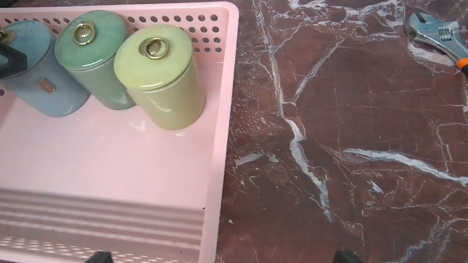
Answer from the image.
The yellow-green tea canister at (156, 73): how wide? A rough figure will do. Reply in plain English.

Looks like 7 centimetres.

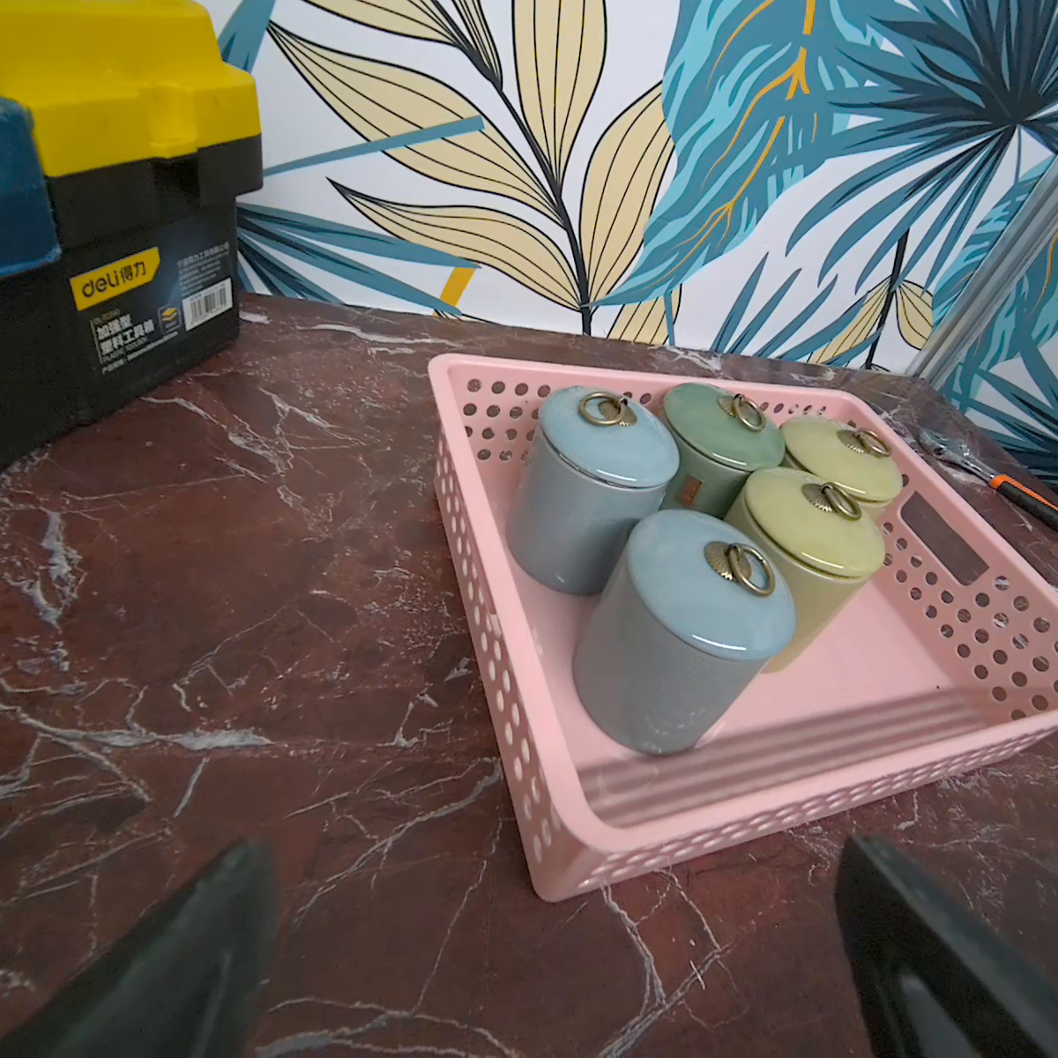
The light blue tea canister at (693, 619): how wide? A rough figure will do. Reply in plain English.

Looks like 7 centimetres.

